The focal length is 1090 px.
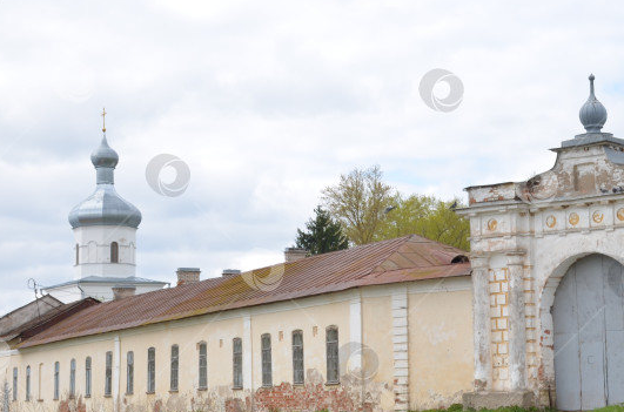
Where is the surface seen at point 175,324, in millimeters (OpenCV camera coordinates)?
(-4231, 3686, 33945)

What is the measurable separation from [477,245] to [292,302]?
22.8 ft

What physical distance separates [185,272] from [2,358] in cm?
950

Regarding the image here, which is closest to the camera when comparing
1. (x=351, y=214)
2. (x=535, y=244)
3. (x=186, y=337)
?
(x=535, y=244)

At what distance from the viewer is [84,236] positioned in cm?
6574

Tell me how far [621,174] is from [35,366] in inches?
1224

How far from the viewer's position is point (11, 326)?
49.8m

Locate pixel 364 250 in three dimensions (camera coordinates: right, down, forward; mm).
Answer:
(1484, 1253, 30570)

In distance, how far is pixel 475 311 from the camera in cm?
2292

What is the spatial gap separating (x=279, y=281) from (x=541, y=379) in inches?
428

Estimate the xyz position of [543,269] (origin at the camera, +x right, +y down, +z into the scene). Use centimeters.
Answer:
(476, 131, 2236)

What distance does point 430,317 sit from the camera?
80.0 ft

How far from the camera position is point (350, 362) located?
2579 cm

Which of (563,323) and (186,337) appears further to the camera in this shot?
(186,337)

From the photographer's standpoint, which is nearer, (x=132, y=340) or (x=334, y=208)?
(x=132, y=340)

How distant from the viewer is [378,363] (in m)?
25.1

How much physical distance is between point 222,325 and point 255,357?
2.24m

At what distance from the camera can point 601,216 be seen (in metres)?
21.5

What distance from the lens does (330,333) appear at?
26835mm

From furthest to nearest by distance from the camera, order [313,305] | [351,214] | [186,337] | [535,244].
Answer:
[351,214] → [186,337] → [313,305] → [535,244]

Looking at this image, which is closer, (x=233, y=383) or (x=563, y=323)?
(x=563, y=323)

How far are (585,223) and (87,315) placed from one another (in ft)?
91.5

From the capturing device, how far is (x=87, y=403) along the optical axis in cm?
3941
